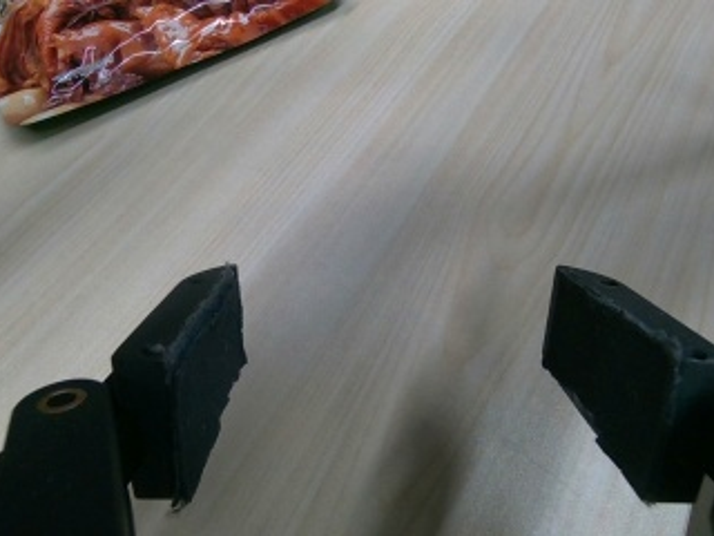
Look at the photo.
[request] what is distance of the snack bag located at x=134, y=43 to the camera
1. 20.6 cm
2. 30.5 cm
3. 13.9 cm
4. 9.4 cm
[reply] 1
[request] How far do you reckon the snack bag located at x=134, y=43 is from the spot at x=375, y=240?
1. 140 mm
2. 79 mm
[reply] 1
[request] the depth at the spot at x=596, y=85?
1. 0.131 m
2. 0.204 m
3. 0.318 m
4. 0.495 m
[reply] 2
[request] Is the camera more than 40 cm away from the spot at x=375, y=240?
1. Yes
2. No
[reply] 2
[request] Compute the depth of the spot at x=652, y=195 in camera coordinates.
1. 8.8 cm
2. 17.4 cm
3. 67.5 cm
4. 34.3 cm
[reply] 2
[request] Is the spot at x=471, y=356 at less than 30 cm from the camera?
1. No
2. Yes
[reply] 2
